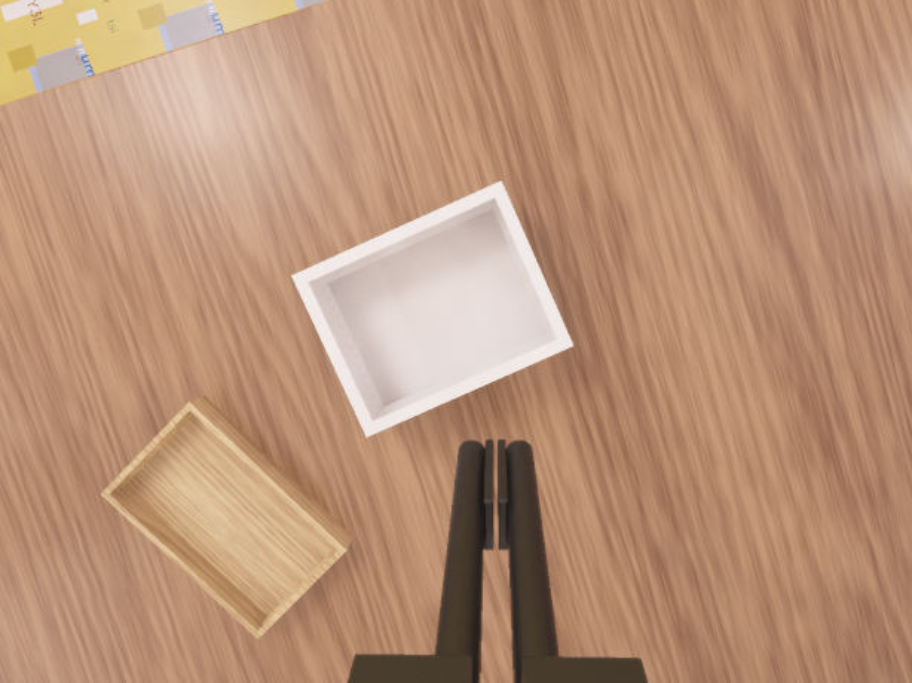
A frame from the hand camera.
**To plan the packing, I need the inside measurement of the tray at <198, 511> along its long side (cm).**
10.3 centimeters

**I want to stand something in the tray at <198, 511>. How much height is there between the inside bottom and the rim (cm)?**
1.3 centimeters

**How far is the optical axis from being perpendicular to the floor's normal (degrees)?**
84 deg

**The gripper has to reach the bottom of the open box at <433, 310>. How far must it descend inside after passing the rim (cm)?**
3.3 centimeters

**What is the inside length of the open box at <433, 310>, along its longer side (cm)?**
9.3 centimeters

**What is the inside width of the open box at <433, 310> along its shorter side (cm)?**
7.0 centimeters

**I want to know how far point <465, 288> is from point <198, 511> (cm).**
18.5 centimeters

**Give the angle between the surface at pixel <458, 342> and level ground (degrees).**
0 deg

